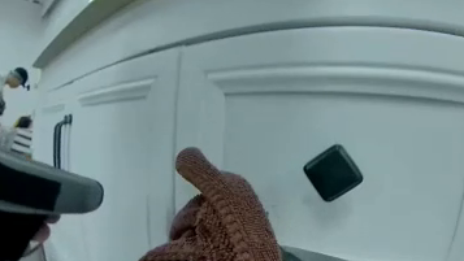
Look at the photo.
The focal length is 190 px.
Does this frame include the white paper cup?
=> No.
